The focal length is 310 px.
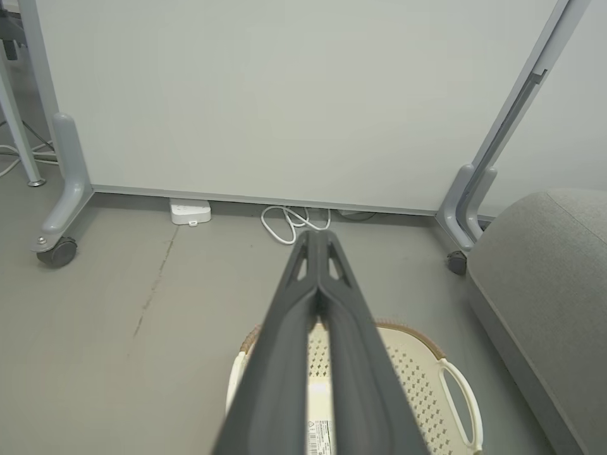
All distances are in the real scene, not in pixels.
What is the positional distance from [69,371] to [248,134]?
53.3 centimetres

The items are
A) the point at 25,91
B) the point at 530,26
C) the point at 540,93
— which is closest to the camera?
the point at 530,26

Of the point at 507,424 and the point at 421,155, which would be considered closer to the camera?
the point at 507,424

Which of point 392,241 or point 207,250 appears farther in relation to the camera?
point 392,241

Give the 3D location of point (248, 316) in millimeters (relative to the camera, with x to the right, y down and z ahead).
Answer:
(-107, 175, 624)

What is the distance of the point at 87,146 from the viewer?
677mm

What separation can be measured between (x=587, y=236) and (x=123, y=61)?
33.26 inches

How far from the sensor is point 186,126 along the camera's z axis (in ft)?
2.19

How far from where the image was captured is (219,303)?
0.64m

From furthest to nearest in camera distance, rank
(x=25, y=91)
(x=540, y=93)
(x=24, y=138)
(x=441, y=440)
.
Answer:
(x=25, y=91) → (x=24, y=138) → (x=540, y=93) → (x=441, y=440)

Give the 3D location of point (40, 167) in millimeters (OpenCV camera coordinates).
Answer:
(-737, -170, 888)

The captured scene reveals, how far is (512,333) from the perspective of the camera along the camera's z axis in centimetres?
52.4

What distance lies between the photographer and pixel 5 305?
0.56 m

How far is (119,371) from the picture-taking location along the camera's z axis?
510 mm

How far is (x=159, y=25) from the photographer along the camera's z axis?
545 mm

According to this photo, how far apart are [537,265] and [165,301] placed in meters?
0.68

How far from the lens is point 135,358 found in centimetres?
53.0

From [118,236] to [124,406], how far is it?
1.270 ft

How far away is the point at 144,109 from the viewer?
0.64 metres

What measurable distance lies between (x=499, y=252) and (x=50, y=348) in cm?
80.6

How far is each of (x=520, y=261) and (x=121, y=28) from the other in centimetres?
82.0

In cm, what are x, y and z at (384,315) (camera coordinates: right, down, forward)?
(18.0, 19.3, 67.3)
